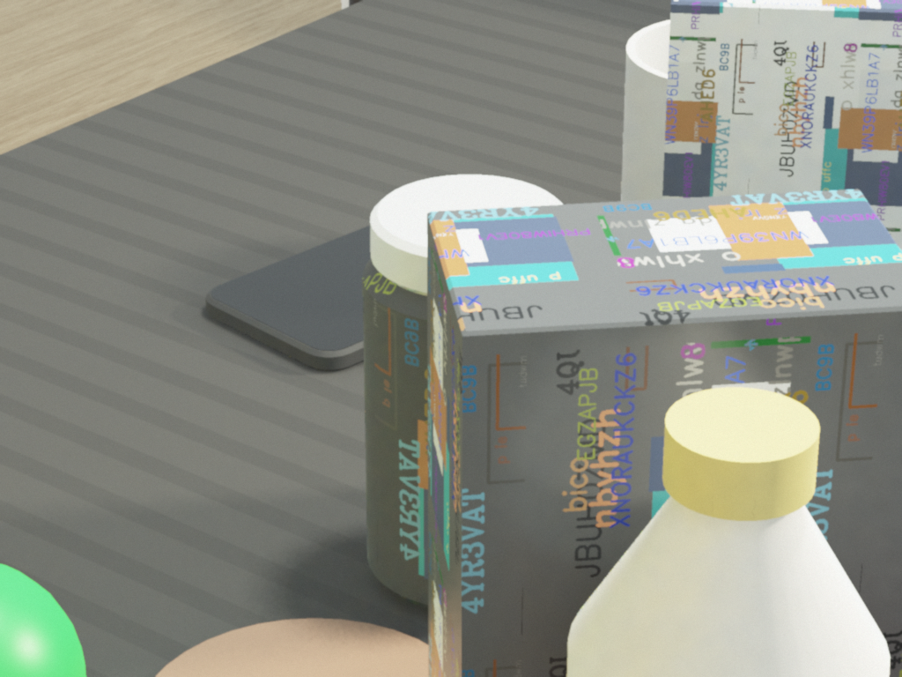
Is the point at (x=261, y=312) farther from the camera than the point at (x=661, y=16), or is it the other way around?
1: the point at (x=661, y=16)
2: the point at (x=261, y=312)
1
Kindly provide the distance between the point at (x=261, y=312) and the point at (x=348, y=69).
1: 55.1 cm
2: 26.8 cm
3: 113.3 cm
2
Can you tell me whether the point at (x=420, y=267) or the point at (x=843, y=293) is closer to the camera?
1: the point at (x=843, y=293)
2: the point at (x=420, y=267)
1
